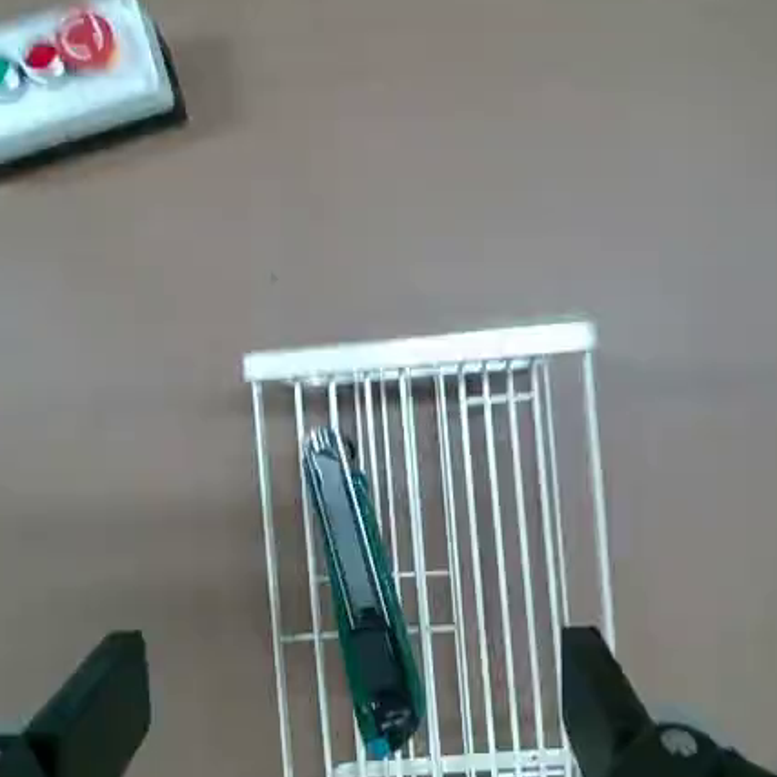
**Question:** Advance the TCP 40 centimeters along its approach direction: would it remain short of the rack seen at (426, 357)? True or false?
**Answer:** False

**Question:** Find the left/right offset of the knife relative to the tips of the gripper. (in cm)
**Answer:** For the fingers to line up with the knife, the hand should shift 1.6 centimeters to the left.

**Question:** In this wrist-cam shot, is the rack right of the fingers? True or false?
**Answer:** True

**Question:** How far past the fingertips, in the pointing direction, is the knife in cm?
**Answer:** Counting only the direction the gripper points, the knife is ahead of the jaw tips by 25.7 centimeters.

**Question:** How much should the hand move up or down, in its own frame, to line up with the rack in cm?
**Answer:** On the wrist cam picture, the rack is away from where the fingers aim, vertically, by 4.6 centimeters up.

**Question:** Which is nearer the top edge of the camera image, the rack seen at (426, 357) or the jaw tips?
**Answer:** The rack seen at (426, 357) is nearer the top of the camera image than the jaw tips.

